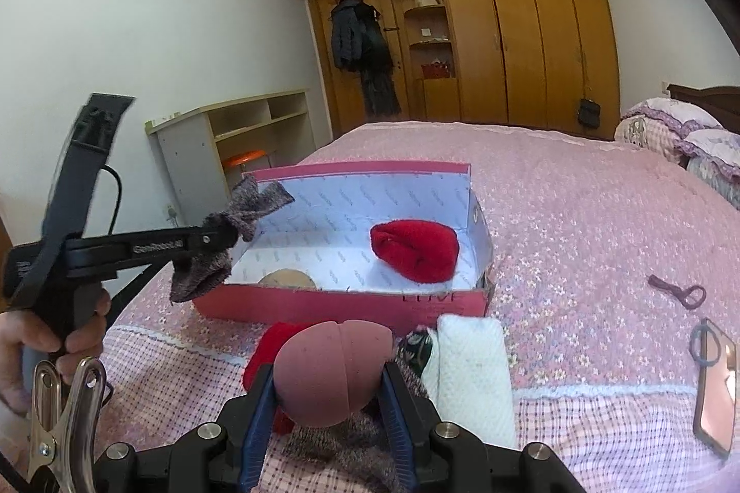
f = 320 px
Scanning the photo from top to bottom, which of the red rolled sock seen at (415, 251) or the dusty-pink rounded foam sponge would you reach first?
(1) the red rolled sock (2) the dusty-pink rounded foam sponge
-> (1) the red rolled sock
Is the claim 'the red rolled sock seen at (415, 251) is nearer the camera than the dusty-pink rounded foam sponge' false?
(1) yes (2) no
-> (1) yes
